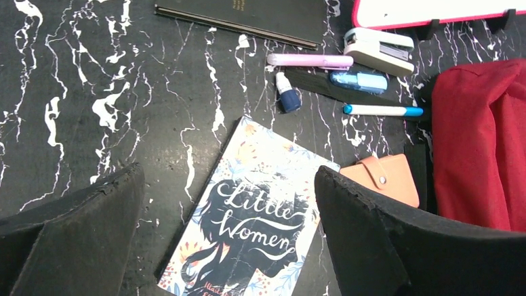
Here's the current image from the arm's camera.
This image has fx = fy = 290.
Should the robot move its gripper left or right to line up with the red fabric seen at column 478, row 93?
right
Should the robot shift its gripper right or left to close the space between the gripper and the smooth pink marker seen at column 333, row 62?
right
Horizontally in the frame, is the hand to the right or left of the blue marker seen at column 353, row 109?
left
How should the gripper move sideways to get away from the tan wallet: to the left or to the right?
left
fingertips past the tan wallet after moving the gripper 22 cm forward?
Yes.
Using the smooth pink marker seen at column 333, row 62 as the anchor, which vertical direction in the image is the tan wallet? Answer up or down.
down
